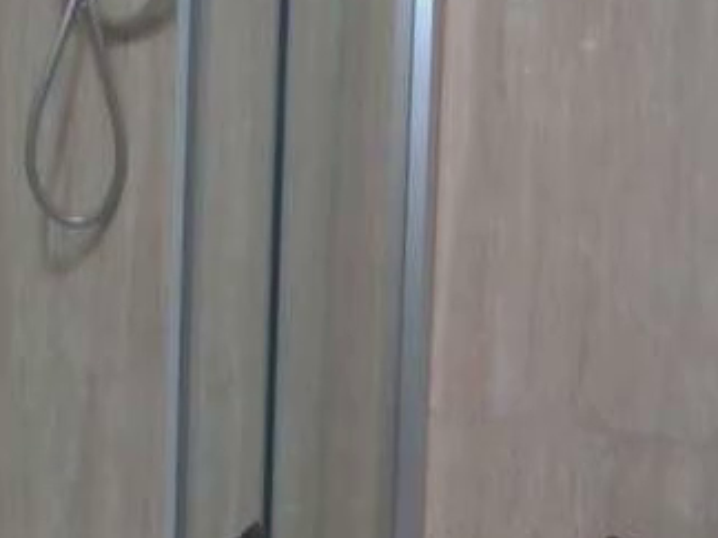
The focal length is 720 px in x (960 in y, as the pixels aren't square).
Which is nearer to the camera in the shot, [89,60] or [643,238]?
[643,238]

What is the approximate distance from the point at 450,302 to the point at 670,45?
0.323 m

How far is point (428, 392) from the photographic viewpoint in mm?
844

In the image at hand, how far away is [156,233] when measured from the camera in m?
0.912

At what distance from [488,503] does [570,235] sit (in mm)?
250

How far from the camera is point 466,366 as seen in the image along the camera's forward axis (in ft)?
2.739

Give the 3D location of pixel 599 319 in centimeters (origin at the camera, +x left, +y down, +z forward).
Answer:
(-27.0, 4.3, 79.0)

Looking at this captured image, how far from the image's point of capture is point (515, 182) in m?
0.825

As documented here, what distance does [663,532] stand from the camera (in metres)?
0.758

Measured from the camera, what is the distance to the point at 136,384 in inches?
36.21

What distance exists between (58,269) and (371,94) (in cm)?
44.0

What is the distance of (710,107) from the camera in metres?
0.762

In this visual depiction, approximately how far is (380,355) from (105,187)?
1.265ft

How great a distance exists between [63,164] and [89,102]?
70mm

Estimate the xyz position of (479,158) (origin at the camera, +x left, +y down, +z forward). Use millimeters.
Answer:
(-140, -96, 838)

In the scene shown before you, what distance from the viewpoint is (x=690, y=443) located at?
29.73 inches

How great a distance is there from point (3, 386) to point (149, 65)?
0.378 meters

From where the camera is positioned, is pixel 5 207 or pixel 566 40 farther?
pixel 5 207

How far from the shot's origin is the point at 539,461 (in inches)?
31.60

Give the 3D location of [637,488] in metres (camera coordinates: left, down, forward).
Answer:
(-0.308, 0.183, 0.768)
